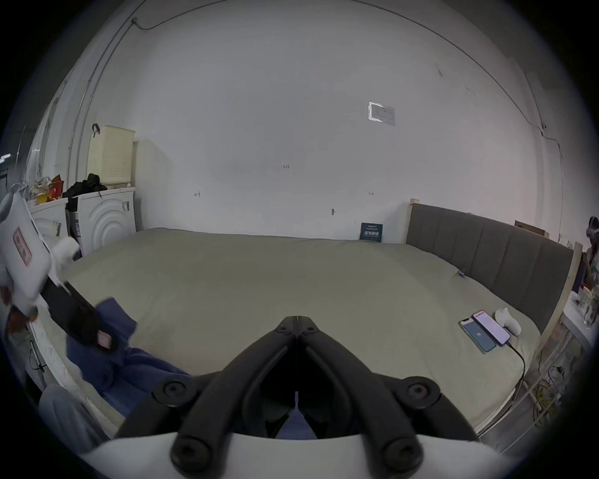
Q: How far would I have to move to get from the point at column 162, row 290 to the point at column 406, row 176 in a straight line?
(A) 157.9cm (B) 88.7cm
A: A
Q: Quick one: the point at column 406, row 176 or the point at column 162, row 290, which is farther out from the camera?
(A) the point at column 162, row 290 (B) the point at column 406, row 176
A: B
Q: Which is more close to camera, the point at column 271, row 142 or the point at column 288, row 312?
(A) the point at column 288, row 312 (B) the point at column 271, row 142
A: A
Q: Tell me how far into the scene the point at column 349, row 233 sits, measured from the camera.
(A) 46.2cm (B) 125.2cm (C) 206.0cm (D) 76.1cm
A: B
